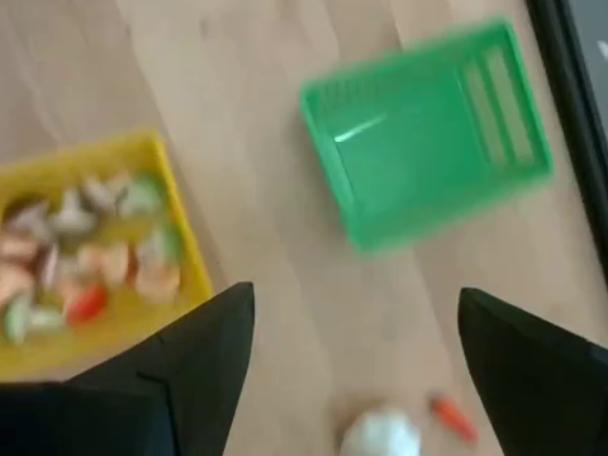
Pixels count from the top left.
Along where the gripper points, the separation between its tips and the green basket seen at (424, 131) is 0.23 m.
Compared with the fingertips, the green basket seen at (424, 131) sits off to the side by 0.07 m right.
